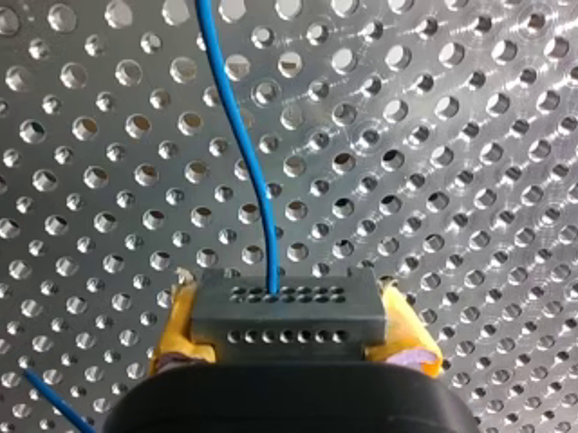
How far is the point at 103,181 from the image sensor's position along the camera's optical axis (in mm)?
223

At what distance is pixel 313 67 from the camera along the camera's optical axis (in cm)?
20.7

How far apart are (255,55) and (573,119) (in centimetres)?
13.0

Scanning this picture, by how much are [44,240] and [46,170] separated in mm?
32

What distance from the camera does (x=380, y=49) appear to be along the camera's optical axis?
8.09 inches

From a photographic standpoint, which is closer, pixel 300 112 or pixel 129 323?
pixel 300 112

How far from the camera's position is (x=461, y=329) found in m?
0.265

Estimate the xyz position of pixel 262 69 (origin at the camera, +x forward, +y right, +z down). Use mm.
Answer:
(205, -10, -55)

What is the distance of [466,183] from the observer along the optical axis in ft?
0.761

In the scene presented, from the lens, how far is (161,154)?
21.7 centimetres

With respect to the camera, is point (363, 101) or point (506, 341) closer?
point (363, 101)

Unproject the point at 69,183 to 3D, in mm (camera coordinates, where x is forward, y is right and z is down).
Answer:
(219, -89, -13)

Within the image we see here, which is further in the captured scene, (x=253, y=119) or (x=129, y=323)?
(x=129, y=323)

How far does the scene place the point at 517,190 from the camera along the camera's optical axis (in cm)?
23.4

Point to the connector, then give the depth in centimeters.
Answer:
(288, 305), 12.0 centimeters

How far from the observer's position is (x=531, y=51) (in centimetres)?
21.0

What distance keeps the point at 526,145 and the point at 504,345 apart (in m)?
0.106

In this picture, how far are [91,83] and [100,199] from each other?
1.85 inches
